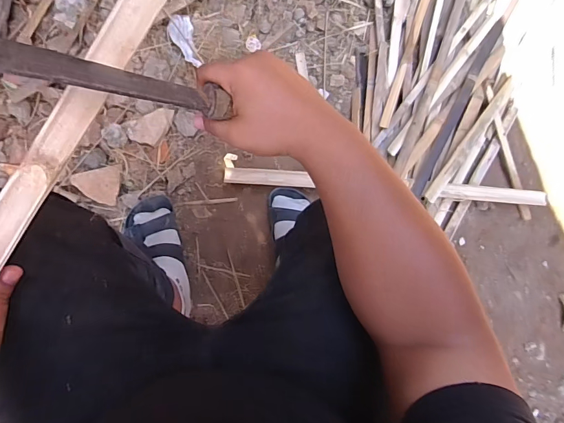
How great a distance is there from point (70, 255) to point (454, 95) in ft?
2.740

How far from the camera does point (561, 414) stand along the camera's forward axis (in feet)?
2.618

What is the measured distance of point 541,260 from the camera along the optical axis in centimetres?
87.0

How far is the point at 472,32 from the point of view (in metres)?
0.886

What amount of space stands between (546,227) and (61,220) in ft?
3.186

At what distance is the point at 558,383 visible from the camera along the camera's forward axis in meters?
0.806

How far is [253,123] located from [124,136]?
579 mm

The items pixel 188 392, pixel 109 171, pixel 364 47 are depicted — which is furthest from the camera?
pixel 364 47

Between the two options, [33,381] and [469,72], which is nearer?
[33,381]

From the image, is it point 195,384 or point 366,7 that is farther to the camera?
point 366,7

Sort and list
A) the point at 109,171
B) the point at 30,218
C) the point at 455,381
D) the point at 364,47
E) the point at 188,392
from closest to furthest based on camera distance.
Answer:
1. the point at 455,381
2. the point at 30,218
3. the point at 188,392
4. the point at 109,171
5. the point at 364,47

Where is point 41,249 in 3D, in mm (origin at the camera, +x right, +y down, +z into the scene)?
(-246, 39, 398)

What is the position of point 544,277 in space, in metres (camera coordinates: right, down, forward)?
(0.605, 0.151, 0.848)

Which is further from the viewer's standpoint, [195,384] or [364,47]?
[364,47]

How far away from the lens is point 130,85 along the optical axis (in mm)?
296

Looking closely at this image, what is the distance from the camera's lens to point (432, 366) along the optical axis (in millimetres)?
298

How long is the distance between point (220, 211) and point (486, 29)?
760 millimetres

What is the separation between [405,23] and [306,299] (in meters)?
0.778

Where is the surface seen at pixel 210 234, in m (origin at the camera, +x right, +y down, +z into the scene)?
(-0.156, 0.050, 0.838)

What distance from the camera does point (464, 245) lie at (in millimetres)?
861

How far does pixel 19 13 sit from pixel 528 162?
1.180m

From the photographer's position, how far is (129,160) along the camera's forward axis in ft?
2.679

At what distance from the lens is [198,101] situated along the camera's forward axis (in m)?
0.324
